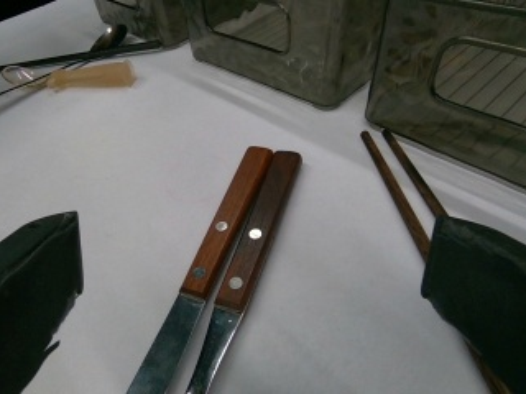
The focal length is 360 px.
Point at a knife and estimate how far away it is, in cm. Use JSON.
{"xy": [235, 291], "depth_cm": 14.9}
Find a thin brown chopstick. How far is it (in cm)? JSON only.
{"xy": [419, 240], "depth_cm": 15.9}
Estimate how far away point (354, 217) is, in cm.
17.6
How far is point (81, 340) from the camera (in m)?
0.155
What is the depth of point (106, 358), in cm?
14.8
